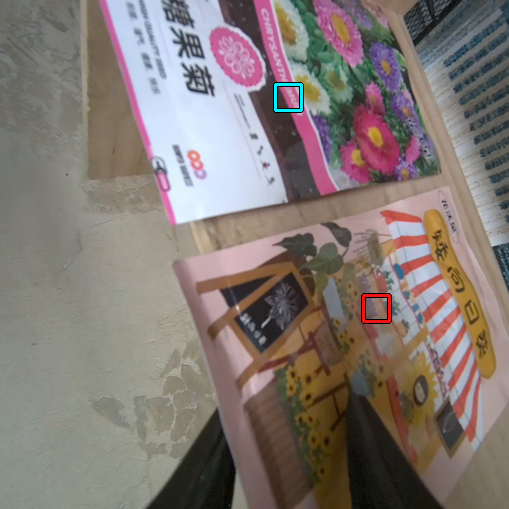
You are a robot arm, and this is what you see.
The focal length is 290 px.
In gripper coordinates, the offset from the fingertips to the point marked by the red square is 3.4 centimeters right, 1.5 centimeters up and 3.4 centimeters forward.
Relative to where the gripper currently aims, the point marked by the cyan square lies 0.3 centimeters left and 8.8 centimeters up.
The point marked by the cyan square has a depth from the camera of 11.9 centimeters.
